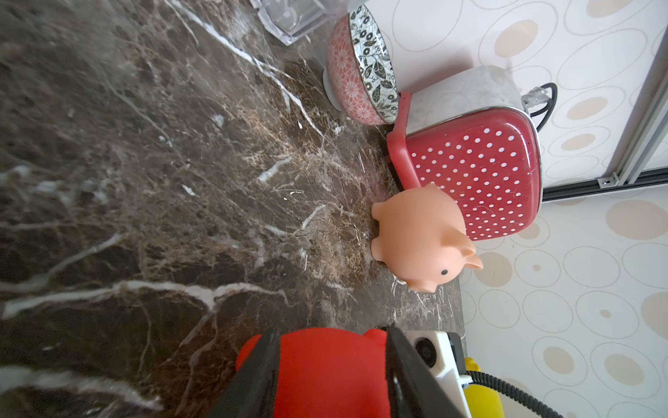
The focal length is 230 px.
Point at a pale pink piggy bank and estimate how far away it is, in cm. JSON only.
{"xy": [419, 234], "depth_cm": 25.8}
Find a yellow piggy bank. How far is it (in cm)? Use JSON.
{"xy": [482, 397], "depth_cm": 30.1}
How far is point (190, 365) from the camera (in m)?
0.119
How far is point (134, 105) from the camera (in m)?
0.117
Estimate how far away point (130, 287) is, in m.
0.105
